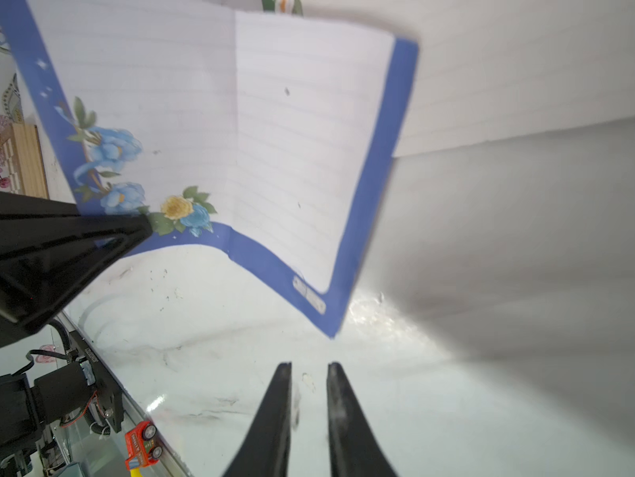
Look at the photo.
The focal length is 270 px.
**Tell me the distance from the viewpoint to pixel column 239, row 61. Give it in cm. Roughly is fine.**
14 cm

**Report the point-to-point distance between pixel column 442, row 49 and pixel column 309, row 449. Give it in cm. Roughly is fine.**
20 cm

**Depth to pixel column 493, row 160, please. Give it in cm. Roughly is fine.**
9 cm

